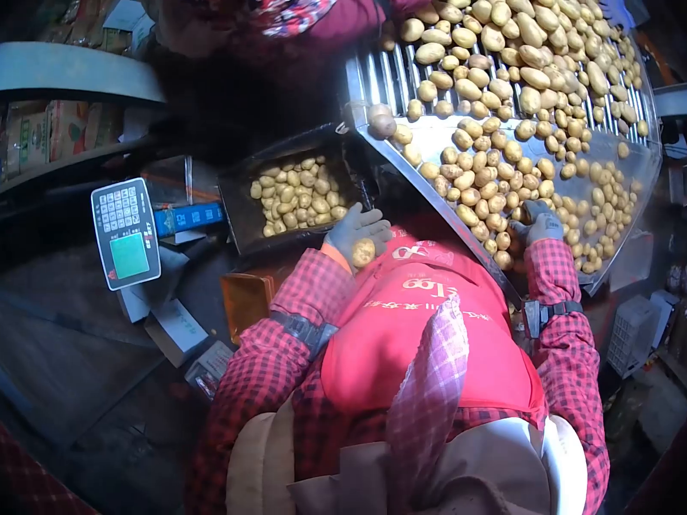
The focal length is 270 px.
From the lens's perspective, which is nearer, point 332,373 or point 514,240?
point 332,373

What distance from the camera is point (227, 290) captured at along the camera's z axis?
0.890 metres

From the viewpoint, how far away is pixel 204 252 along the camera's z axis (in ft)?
5.365

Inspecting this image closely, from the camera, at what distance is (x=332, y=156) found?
0.789 m

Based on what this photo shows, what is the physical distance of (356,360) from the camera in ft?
0.786

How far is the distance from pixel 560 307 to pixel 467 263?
23.9cm

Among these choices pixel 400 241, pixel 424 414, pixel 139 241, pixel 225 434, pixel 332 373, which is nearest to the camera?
pixel 424 414

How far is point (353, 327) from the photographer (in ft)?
1.010

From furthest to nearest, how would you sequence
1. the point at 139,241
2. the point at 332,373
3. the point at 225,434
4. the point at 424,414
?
1. the point at 139,241
2. the point at 332,373
3. the point at 225,434
4. the point at 424,414

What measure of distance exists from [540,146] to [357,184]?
18.45 inches

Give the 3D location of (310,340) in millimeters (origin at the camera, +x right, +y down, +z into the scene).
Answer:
(-53, 134, 411)

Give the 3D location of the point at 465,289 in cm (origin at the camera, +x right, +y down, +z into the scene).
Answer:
(20.4, 5.4, 40.8)

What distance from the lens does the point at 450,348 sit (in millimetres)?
131

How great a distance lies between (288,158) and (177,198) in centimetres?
70.2

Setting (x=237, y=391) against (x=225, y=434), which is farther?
(x=237, y=391)

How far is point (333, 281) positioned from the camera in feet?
1.419

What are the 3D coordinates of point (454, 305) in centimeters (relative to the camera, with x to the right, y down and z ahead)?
(6.8, 3.0, 15.2)

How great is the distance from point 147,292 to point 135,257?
4.483ft

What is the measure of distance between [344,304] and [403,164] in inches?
11.13

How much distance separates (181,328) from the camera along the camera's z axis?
1.664 m

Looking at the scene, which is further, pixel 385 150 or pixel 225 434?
pixel 385 150

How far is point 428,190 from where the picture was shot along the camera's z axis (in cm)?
48.4

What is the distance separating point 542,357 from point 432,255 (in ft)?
1.083
